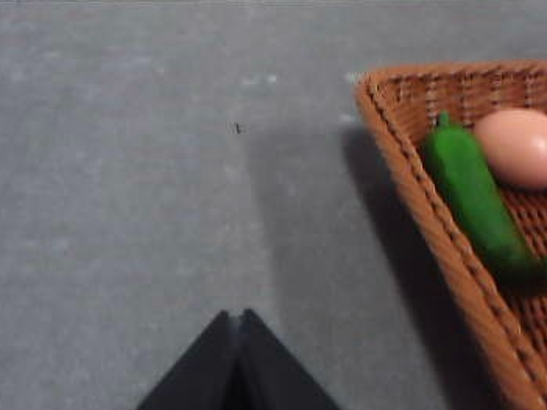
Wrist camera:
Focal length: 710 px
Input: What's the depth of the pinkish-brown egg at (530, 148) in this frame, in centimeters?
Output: 38.6 cm
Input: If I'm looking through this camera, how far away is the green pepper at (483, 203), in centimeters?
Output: 35.3 cm
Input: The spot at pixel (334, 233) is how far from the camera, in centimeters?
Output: 39.1 cm
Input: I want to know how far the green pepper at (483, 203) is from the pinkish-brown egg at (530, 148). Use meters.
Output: 0.056 m
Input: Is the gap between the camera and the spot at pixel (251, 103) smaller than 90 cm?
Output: yes
